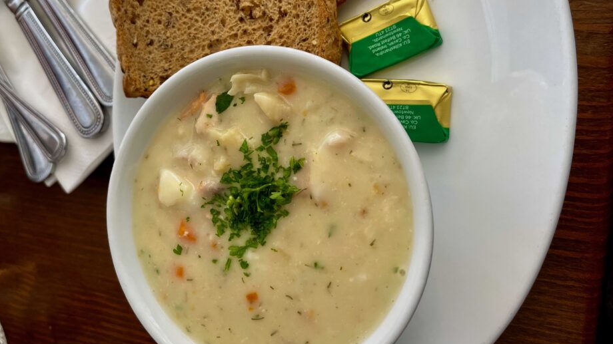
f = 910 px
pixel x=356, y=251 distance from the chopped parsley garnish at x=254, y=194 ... 5 cm.
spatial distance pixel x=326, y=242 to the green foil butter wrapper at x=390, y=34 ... 10 cm.
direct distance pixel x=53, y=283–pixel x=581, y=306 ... 26 cm.
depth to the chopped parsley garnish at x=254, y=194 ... 36 cm.
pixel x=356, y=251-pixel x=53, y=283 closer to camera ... Pixel x=356, y=251.
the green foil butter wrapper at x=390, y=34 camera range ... 41 cm.
